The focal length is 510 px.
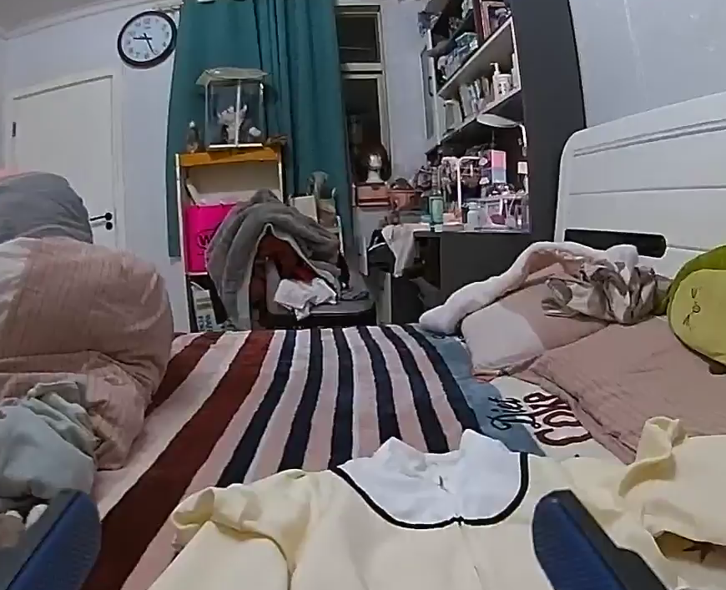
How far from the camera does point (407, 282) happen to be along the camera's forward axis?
271.8 cm

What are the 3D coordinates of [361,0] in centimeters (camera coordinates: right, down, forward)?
(3.2, -199.9, 305.8)

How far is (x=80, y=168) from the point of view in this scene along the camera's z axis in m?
2.98

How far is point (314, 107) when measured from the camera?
9.893 ft

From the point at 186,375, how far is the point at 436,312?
0.68m

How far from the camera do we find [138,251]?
3079mm

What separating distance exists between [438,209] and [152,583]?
5.395 ft

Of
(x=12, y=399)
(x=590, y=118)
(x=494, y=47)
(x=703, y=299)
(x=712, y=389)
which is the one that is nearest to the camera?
(x=12, y=399)

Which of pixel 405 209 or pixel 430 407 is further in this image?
pixel 405 209

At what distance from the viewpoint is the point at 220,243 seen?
2.19 meters

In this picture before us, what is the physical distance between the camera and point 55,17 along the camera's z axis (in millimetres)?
2794

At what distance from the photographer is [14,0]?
7.935 feet

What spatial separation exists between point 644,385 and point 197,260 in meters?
2.58

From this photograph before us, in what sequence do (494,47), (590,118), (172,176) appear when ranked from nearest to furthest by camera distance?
(590,118) < (494,47) < (172,176)

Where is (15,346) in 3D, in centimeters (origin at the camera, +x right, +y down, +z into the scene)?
(-51.2, 6.6, 62.8)

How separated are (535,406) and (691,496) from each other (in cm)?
43.3

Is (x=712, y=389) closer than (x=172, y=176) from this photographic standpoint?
Yes

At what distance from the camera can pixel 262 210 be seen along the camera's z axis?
2.13m

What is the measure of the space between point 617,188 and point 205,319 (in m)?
2.35

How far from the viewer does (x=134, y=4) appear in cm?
287.6

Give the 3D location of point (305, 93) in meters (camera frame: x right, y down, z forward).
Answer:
(-0.337, -1.259, 2.993)

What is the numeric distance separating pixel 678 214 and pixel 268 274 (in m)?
1.65

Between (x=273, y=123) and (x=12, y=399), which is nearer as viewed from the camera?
(x=12, y=399)
